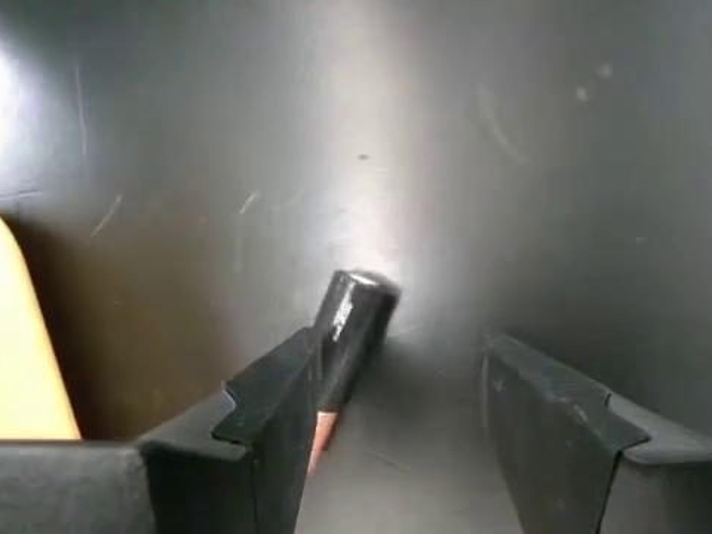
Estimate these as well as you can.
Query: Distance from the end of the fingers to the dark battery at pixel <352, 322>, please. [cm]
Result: 1.6 cm
